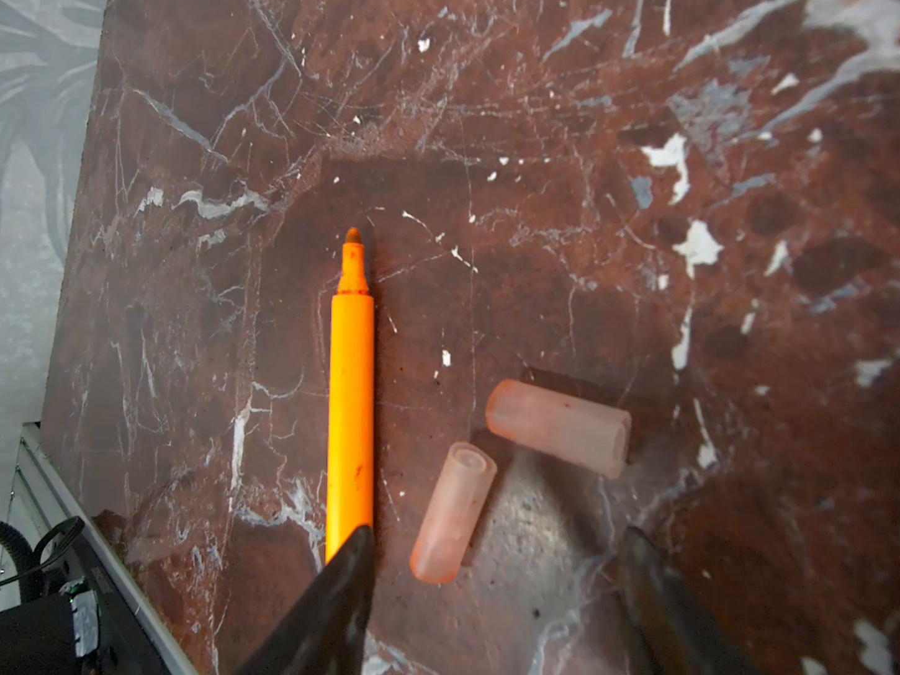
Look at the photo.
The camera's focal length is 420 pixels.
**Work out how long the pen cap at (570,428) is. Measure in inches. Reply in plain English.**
Measured end to end, the pen cap at (570,428) is approximately 1.5 inches.

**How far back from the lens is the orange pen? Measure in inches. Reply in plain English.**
Judging by eye, the orange pen is 6.0 inches from the camera.

